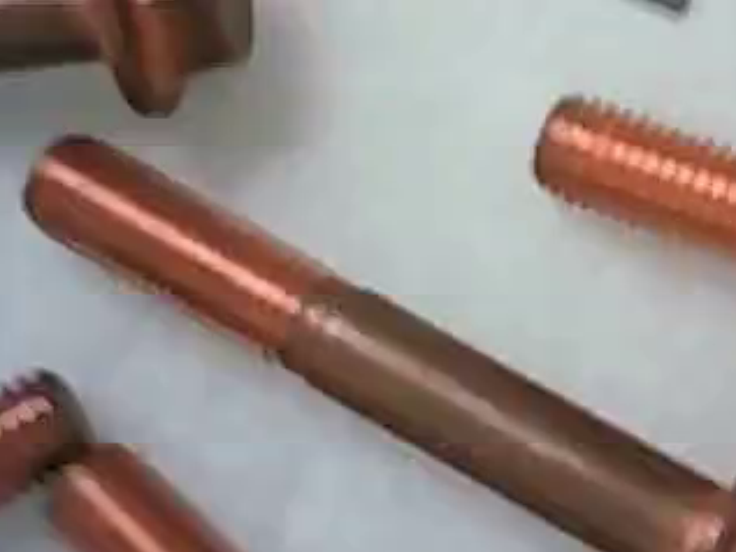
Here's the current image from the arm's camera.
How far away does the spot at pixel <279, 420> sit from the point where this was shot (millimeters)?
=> 208
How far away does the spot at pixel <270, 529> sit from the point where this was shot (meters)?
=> 0.215
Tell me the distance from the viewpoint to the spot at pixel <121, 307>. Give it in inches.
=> 7.9
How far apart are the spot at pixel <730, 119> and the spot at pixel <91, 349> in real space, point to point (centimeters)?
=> 12.7
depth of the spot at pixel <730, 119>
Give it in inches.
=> 7.6
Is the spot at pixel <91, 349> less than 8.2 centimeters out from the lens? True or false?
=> False.
